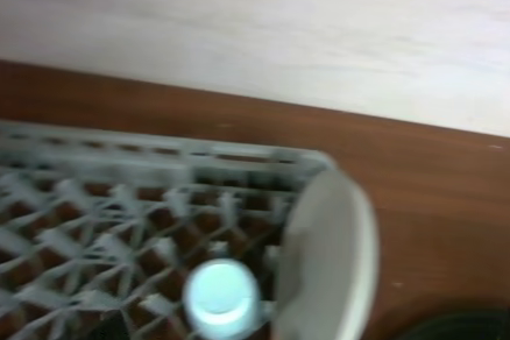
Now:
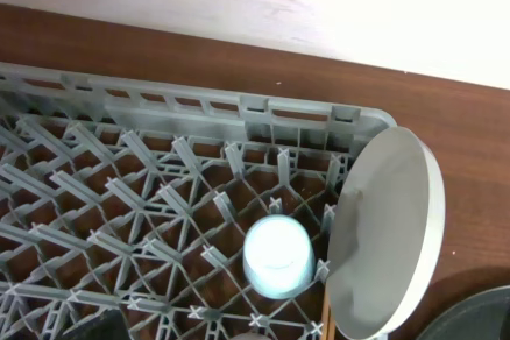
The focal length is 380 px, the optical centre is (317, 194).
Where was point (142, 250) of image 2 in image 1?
[80, 302]
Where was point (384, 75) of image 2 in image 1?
[327, 115]
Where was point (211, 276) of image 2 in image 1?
[154, 324]
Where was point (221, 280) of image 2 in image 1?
[165, 327]
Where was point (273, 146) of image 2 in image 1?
[218, 187]
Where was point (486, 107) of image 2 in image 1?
[422, 144]
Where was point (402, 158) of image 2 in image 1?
[338, 198]
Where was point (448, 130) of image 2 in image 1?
[389, 167]
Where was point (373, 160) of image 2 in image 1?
[314, 199]
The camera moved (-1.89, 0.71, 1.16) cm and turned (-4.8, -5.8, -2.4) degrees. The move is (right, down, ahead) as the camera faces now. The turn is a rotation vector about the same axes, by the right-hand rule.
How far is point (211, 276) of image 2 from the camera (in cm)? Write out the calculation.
Same point in image 1: (154, 324)
Lens distortion: small
Corrected for the turn = (154, 324) rotated by (4.8, 5.8, 2.4) degrees = (197, 280)
Disparity in x = 197 - 211 = -14 px
Pixels from centre = 197 - 317 = -120 px
Depth = (focal length * move right - pixels from centre * move ahead) / disparity = (380 * (-1.89) - (-120) * 1.16) / (-14) = (-718.2 - (-139.2)) / (-14) = -579 / (-14) = 41.4 cm
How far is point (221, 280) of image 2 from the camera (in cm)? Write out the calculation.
Same point in image 1: (165, 327)
Lens distortion: small
Corrected for the turn = (165, 327) rotated by (4.8, 5.8, 2.4) degrees = (207, 283)
Disparity in x = 207 - 221 = -14 px
Pixels from centre = 207 - 317 = -110 px
Depth = (focal length * move right - pixels from centre * move ahead) / disparity = (380 * (-1.89) - (-110) * 1.16) / (-14) = (-718.2 - (-127.6)) / (-14) = -590.6 / (-14) = 42.2 cm
